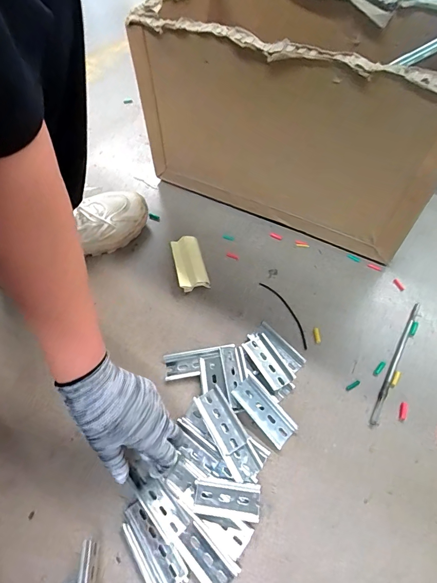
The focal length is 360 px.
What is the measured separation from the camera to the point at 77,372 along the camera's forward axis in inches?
13.05

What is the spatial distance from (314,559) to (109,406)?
26.4cm

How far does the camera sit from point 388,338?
19.35 inches

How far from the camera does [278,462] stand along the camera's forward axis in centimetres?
41.5

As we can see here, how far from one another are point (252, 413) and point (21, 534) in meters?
0.29

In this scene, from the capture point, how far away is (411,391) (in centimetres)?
45.6

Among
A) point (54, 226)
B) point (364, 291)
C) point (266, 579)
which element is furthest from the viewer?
point (364, 291)

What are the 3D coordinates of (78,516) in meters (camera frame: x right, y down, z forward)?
(-0.154, 0.248, 0.391)

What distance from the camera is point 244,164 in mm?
555

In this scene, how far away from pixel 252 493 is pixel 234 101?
0.49m

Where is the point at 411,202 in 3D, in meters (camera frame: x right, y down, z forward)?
(0.248, -0.114, 0.456)

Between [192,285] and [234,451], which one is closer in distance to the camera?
[234,451]

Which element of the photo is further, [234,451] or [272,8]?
[272,8]

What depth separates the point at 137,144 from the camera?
749 mm

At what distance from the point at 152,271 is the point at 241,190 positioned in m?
0.20

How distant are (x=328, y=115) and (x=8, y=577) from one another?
2.047ft

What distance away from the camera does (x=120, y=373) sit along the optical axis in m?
0.38

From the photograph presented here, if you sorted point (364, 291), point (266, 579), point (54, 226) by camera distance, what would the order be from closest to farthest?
point (54, 226)
point (266, 579)
point (364, 291)

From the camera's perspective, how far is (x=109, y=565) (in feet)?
1.21

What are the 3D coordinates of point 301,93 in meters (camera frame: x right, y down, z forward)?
(0.101, -0.241, 0.433)

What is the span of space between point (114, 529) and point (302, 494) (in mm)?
210

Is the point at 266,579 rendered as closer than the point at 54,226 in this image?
No

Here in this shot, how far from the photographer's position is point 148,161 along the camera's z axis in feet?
2.44
